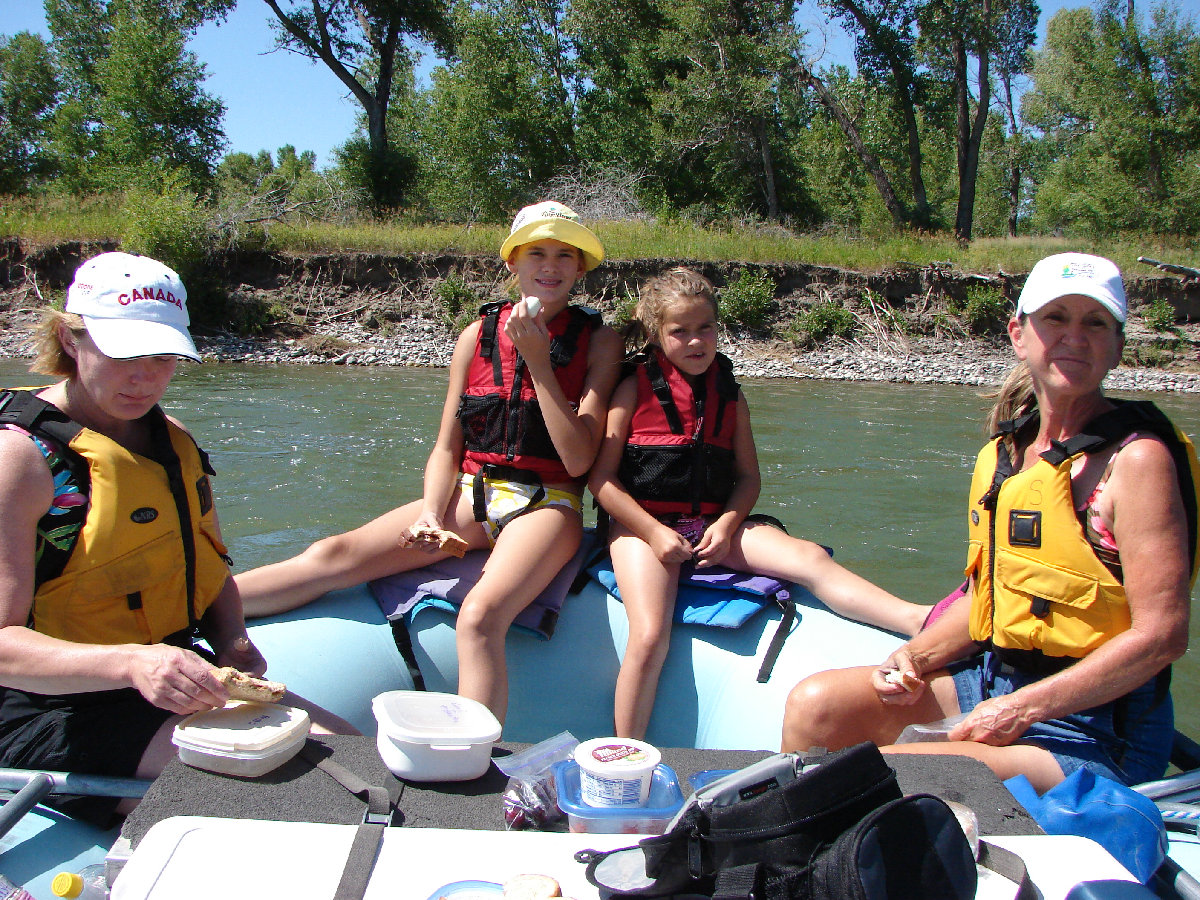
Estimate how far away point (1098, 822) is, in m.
1.232
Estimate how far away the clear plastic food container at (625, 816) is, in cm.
118.3
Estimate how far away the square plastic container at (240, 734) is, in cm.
126.8
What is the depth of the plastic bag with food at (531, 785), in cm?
125.6
